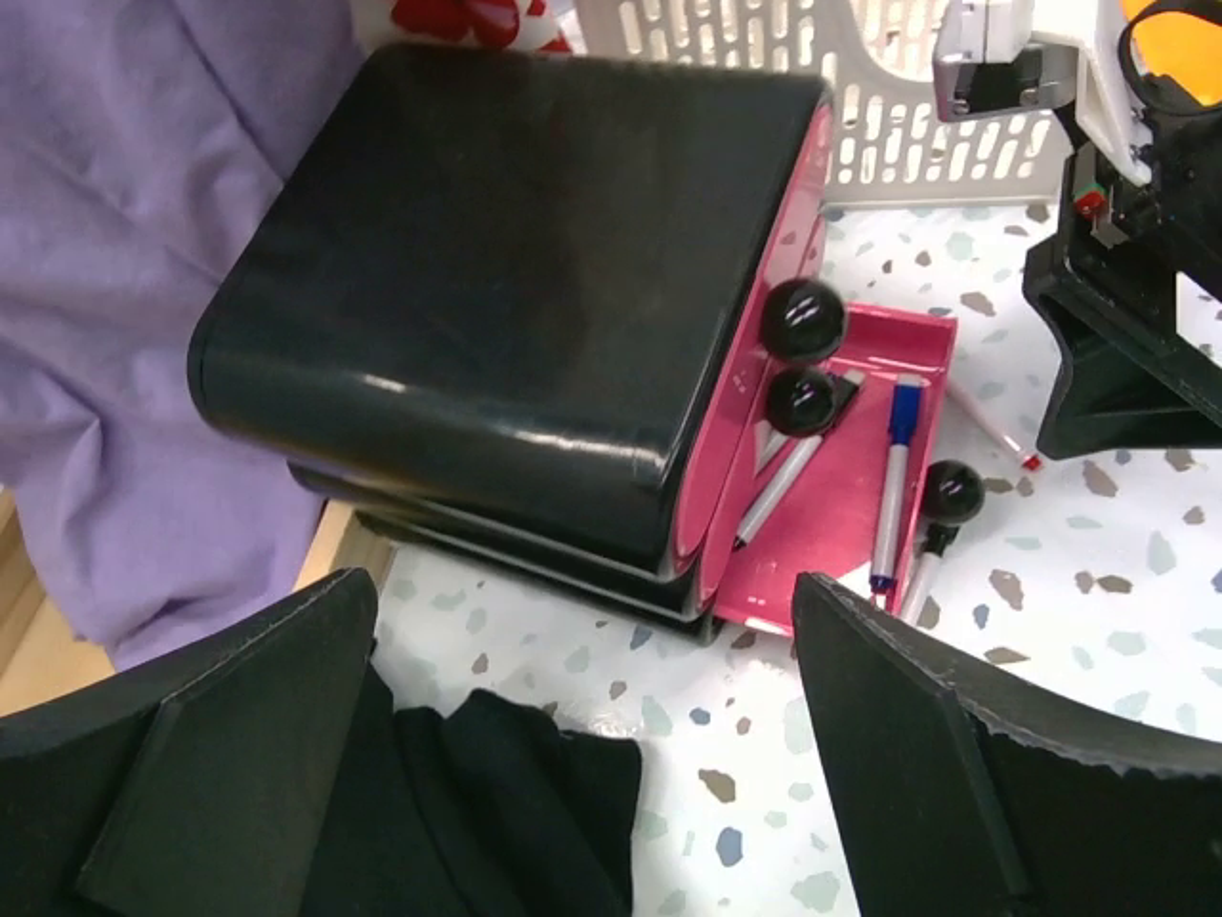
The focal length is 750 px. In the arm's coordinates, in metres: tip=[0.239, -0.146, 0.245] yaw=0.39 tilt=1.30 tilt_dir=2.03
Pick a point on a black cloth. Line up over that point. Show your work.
Black cloth: pixel (485, 810)
Spot straight below the gripper: (712, 722)
Error right in the image ≈ -0.087 m
Error up in the image ≈ -0.038 m
Image right, in the arm's axes = (cos(yaw), sin(yaw)) = (cos(0.39), sin(0.39)) = (0.925, 0.380)
Image up, in the arm's axes = (-sin(yaw), cos(yaw)) = (-0.380, 0.925)
Move = error right * image right + error up * image up = -0.087 * (0.925, 0.380) + (-0.038) * (-0.380, 0.925) = (-0.066, -0.068) m
Target = tip + move = (0.239, -0.146) + (-0.066, -0.068) = (0.173, -0.214) m
Length of the move = sqrt((-0.066)^2 + (-0.068)^2) = 0.095 m
Lined up before moving (within 0.02 m)? 0.095 >= 0.02, so no
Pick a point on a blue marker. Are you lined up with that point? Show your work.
Blue marker: pixel (909, 386)
Spot straight below the gripper: (712, 722)
Error right in the image ≈ 0.110 m
Error up in the image ≈ 0.152 m
Image right, in the arm's axes = (cos(yaw), sin(yaw)) = (cos(0.39), sin(0.39)) = (0.925, 0.380)
Image up, in the arm's axes = (-sin(yaw), cos(yaw)) = (-0.380, 0.925)
Move = error right * image right + error up * image up = 0.110 * (0.925, 0.380) + 0.152 * (-0.380, 0.925) = (0.044, 0.182) m
Target = tip + move = (0.239, -0.146) + (0.044, 0.182) = (0.283, 0.036) m
Length of the move = sqrt(0.044^2 + 0.182^2) = 0.187 m
Lined up (within 0.02 m)? 0.187 >= 0.02, so no
